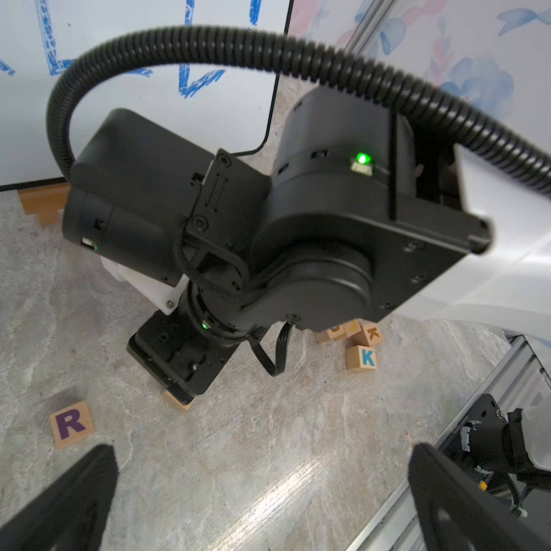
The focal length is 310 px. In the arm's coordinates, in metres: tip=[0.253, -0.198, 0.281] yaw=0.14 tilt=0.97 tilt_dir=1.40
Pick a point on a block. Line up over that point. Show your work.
Block: at (70, 419)
Spot straight below the gripper: (160, 440)
Gap right in the picture ≈ -0.081 m
Gap up in the picture ≈ 0.017 m
Picture right, in the arm's axes = (cos(yaw), sin(yaw)) = (cos(0.14), sin(0.14)) = (0.990, 0.140)
Picture up, in the arm's axes = (-sin(yaw), cos(yaw)) = (-0.140, 0.990)
Move = gap right × picture right + gap up × picture up = -0.081 × (0.990, 0.140) + 0.017 × (-0.140, 0.990) = (-0.083, 0.005) m
Target = tip + move = (0.253, -0.198) + (-0.083, 0.005) = (0.170, -0.193) m
Distance to move = √((-0.083)² + 0.005²) = 0.083 m
Lined up already (within 0.02 m)? 0.083 ≥ 0.02, so no
